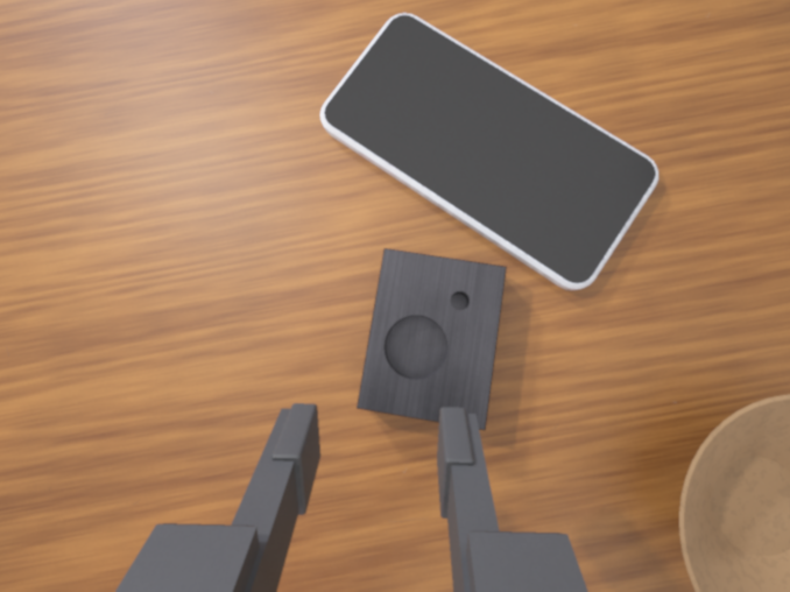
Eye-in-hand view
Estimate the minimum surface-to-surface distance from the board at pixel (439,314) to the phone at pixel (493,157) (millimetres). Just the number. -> 9
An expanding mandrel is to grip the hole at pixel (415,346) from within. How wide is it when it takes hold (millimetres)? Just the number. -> 26
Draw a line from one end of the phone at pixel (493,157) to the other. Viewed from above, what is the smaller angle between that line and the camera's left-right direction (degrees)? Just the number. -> 35
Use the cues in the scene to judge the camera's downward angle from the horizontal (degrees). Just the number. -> 83
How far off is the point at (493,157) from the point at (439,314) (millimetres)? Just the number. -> 76
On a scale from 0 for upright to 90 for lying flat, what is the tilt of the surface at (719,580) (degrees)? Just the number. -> 45
